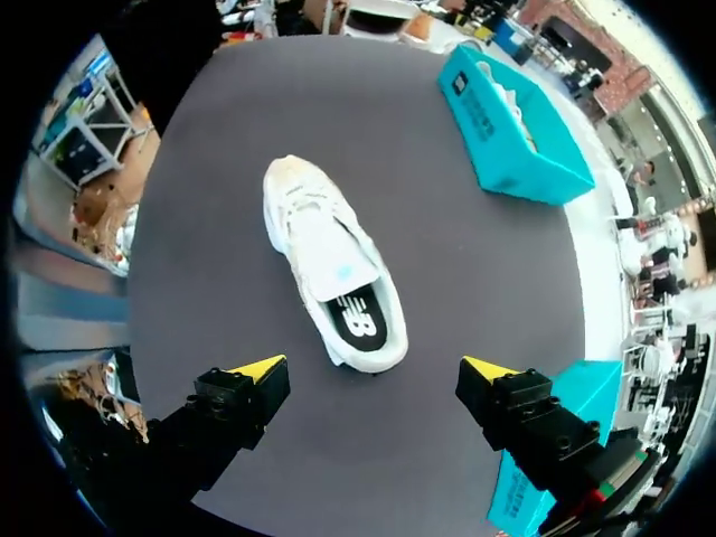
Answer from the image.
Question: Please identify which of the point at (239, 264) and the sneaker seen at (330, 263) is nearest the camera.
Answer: The sneaker seen at (330, 263)

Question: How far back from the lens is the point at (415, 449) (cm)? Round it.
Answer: 29 centimeters

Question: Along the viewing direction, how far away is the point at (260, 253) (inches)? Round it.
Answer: 11 inches

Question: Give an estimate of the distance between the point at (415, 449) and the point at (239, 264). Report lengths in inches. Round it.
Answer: 15 inches

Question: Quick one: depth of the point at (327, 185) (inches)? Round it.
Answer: 10 inches

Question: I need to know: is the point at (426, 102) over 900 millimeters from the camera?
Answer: No

